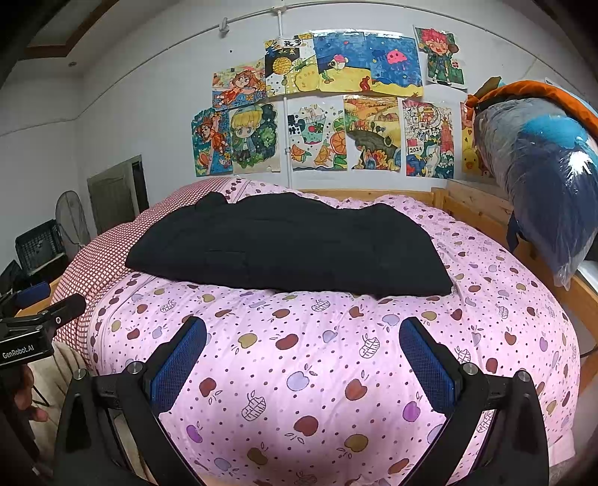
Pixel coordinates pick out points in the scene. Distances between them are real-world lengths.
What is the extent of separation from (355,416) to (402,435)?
4.5 centimetres

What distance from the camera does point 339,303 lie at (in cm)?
26.2

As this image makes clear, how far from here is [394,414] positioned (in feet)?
0.452

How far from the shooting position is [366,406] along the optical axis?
0.148 metres

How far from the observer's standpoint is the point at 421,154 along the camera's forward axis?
0.896 m

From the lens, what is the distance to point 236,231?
315 mm

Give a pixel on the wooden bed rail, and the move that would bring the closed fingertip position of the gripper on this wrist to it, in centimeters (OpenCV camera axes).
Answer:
(482, 209), offset (60.9, -17.9, 45.6)

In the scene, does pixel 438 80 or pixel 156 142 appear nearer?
pixel 438 80

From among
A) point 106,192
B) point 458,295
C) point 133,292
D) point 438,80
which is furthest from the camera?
point 106,192

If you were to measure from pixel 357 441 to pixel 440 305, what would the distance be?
18.4 centimetres

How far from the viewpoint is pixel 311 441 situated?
137mm

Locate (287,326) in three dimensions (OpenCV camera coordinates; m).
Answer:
(-0.012, 0.073, 0.219)

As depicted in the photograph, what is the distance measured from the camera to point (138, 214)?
1.265 m

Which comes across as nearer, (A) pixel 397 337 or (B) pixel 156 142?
(A) pixel 397 337

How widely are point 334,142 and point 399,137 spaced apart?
1.005 ft

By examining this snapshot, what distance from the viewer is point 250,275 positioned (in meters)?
0.303

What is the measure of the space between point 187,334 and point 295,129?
107.0cm

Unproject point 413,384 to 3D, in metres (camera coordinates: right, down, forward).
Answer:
(0.093, 0.109, 0.152)
